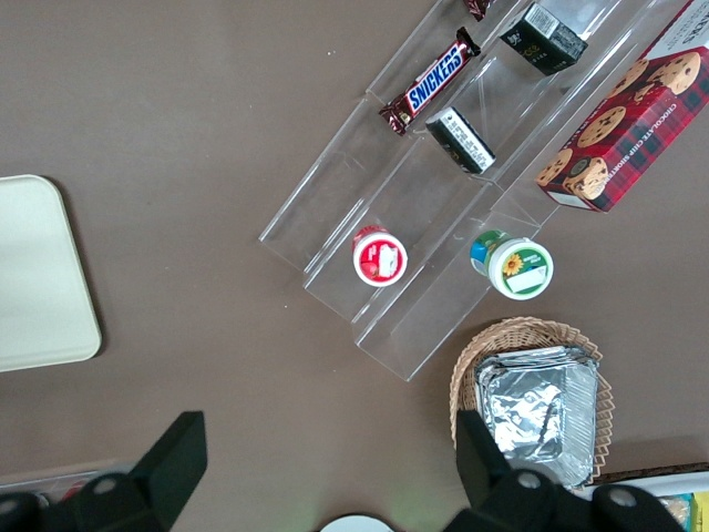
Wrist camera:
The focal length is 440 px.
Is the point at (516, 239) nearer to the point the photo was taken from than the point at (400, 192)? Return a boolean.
true
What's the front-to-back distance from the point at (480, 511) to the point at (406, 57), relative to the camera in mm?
around 449 millimetres
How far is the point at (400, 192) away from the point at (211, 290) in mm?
around 287 millimetres
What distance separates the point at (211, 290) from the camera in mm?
around 594 millimetres
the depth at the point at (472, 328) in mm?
around 630 millimetres
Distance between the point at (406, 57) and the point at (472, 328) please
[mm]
around 373 millimetres
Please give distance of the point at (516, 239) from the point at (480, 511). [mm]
around 317 millimetres
